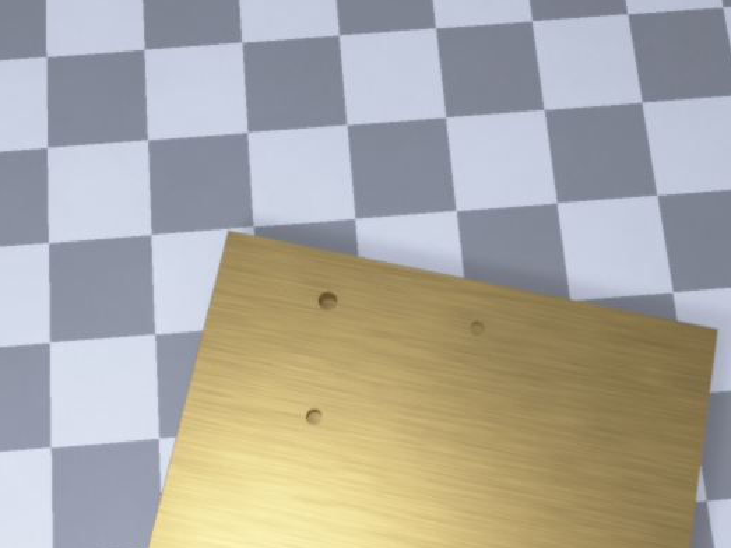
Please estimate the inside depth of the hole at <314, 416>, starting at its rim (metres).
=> about 0.01 m
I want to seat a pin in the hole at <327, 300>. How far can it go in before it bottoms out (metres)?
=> about 0.01 m
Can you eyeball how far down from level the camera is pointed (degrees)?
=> about 74°
